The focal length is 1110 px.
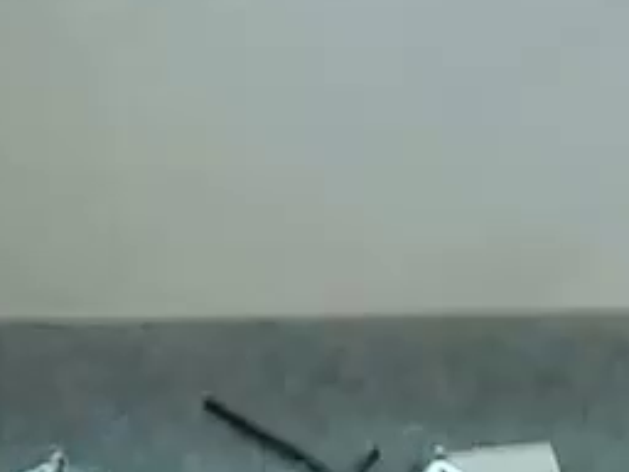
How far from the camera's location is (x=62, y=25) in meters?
0.560

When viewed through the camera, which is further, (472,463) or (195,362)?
(195,362)

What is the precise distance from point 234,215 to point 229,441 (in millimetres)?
130

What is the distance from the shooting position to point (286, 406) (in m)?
0.573

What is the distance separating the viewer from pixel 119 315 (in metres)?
0.645

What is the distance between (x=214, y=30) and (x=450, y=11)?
11.3 cm

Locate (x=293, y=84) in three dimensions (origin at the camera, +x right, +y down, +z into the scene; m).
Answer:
(-0.011, -0.076, 0.575)

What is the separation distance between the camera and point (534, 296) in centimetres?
63.3

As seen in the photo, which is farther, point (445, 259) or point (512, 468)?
point (445, 259)

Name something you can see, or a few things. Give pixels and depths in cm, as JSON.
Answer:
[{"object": "white wall", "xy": [202, 129], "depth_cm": 58.7}]

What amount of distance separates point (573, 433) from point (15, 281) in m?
0.316

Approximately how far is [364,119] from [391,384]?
0.452ft

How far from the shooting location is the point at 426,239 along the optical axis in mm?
617

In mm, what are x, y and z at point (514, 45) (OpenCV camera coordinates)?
(93, -90, 563)

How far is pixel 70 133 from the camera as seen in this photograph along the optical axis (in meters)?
0.588

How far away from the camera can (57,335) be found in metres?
0.628

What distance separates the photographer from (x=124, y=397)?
58.0cm
